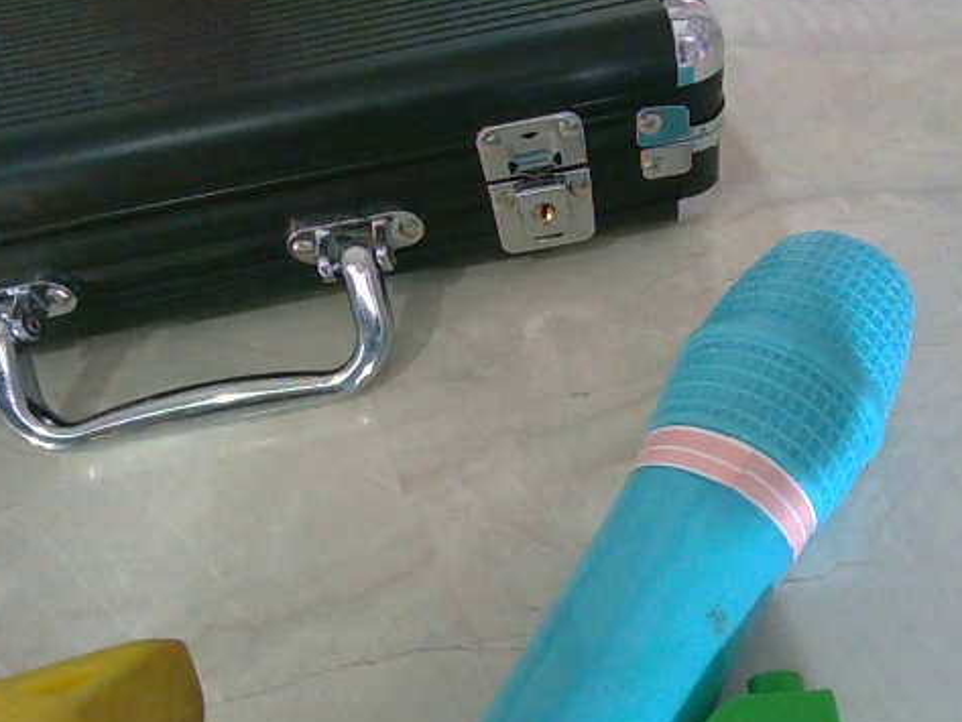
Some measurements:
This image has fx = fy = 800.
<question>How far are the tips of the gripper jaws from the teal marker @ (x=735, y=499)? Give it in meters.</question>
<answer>Straight-line range from the fingertips to the teal marker @ (x=735, y=499): 0.056 m.</answer>
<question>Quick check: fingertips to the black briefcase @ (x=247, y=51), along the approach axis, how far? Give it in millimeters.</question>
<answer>For the fingertips to be even with the black briefcase @ (x=247, y=51), the arm must advance 153 mm.</answer>
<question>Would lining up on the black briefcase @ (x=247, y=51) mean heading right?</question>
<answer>no</answer>
